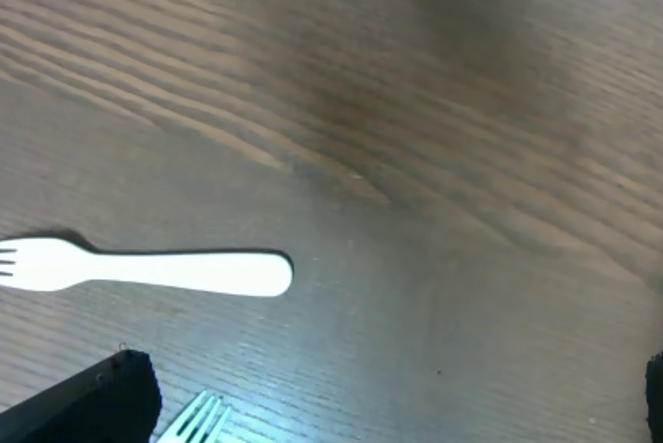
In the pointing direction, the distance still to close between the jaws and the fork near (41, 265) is 159 mm.
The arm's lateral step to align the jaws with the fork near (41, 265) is 184 mm left.
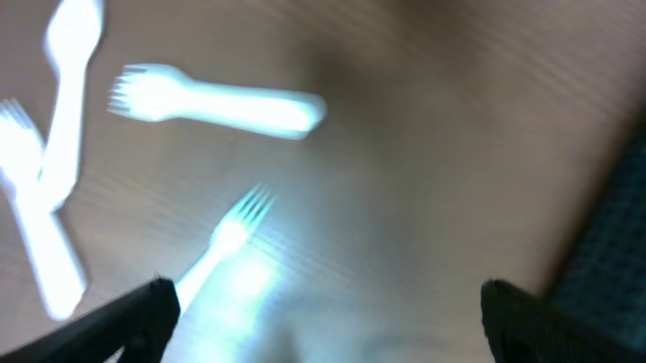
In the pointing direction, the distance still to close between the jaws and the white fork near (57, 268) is 136 mm.
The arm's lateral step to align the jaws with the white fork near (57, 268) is 219 mm left.
